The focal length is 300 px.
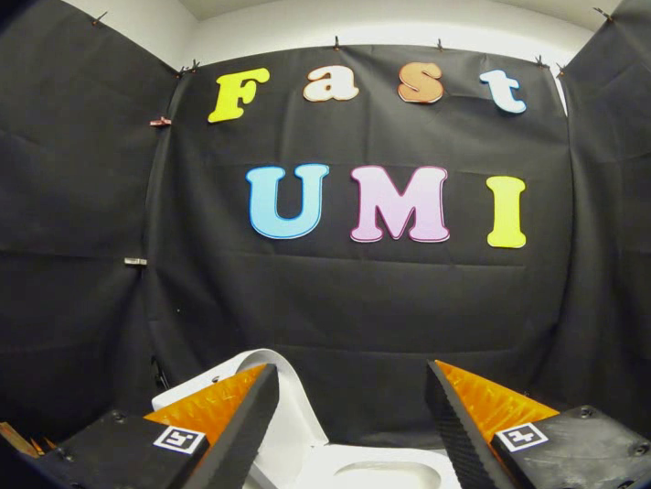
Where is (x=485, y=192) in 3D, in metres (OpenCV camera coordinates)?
(0.558, -0.212, 0.937)

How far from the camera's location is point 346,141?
1086mm

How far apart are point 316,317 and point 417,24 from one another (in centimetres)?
183.8

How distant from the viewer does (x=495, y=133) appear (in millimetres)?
979

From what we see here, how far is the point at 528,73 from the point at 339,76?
3.154 ft

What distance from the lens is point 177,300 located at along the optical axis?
3.576ft

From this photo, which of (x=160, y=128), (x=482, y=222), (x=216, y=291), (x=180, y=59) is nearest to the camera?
(x=482, y=222)

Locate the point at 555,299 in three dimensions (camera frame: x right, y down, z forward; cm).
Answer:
(81.7, 23.0, 82.8)

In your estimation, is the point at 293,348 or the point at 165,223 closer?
the point at 293,348

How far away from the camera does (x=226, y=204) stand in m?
1.11

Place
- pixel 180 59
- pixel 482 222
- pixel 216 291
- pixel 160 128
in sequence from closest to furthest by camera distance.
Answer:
pixel 482 222, pixel 216 291, pixel 160 128, pixel 180 59

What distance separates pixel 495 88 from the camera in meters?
1.02

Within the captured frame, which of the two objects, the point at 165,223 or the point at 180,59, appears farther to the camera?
the point at 180,59

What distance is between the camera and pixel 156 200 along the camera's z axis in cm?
115.9

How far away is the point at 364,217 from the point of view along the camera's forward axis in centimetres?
100.1

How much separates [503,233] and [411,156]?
0.46 metres

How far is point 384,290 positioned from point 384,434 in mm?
648

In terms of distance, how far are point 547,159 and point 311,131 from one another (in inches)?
38.05

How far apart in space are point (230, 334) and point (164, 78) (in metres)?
1.53

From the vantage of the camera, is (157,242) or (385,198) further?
(157,242)

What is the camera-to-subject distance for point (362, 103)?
1117 millimetres

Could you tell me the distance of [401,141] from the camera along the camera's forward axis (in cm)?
104.3

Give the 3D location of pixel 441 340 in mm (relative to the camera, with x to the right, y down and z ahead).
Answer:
(377, 366, 895)
